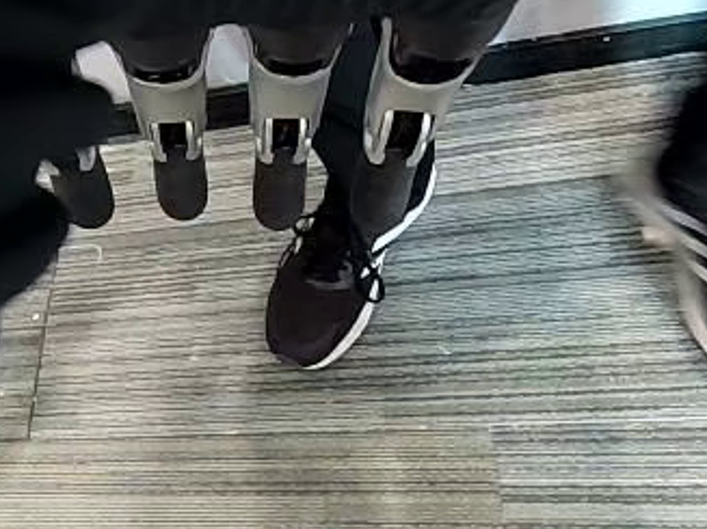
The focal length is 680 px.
Operator: From where this photo was taken, how far away is point (165, 195)? Reply in plain English.
Robot: Somewhere near 193 mm.
Operator: Any idea how far point (489, 445) is from point (104, 307)? Reply in plain English.
Robot: Looks like 415 mm.
Operator: Tell me how far into the scene point (552, 480) sits, measured from the camera. Reply in plain English.
Robot: 619 mm or so.
Operator: what is distance of point (541, 143) to the camera
Reply in plain English.
Robot: Roughly 728 mm from the viewpoint.
Operator: distance point (552, 480) and point (541, 143)
Reply in plain English.
Robot: I get 324 mm.
